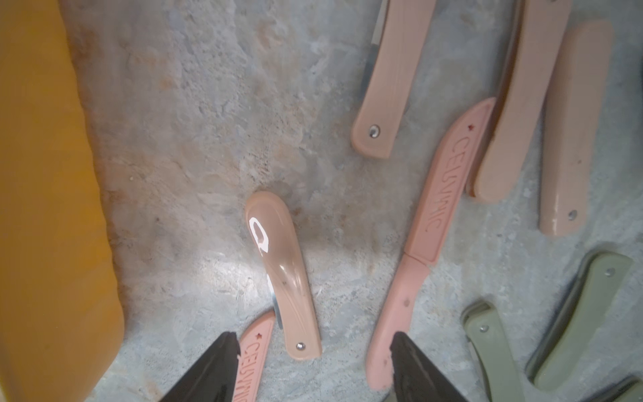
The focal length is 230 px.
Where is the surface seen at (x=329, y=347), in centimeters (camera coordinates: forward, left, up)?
(15.1, -1.1, -8.6)

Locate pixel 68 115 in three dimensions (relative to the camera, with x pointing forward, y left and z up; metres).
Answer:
(0.096, 0.104, 0.038)

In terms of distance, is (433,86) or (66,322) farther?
(433,86)

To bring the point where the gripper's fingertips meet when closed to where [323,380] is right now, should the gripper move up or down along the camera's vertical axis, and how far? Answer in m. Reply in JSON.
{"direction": "down", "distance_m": 0.060}

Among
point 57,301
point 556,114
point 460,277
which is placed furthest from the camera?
point 460,277

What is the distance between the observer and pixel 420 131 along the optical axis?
0.121 metres

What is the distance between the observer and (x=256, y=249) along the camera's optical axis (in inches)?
5.14

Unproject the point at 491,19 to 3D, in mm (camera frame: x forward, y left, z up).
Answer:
(110, -87, 87)

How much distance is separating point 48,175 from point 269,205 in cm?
8.5

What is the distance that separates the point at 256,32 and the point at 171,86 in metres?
0.047

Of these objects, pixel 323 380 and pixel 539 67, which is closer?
pixel 539 67

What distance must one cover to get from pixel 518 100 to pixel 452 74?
33 mm

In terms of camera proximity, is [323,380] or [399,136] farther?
[323,380]

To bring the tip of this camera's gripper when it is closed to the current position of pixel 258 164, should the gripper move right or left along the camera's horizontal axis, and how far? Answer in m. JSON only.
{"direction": "left", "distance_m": 0.030}

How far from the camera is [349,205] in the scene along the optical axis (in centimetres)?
12.8

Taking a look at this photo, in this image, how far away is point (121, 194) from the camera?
0.118 metres

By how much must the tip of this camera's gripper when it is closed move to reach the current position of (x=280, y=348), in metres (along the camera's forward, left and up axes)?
(0.053, 0.022, -0.034)

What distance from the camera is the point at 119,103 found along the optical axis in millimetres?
108

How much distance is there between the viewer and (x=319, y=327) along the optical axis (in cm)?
14.6

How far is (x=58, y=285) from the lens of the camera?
0.089 metres

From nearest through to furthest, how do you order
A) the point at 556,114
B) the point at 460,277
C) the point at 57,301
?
the point at 57,301 → the point at 556,114 → the point at 460,277

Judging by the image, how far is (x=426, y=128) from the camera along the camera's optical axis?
0.395ft

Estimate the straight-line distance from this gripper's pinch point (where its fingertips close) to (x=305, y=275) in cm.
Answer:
3.8

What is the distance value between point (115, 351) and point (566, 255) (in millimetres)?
275

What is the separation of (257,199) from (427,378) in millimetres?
96

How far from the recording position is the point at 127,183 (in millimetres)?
117
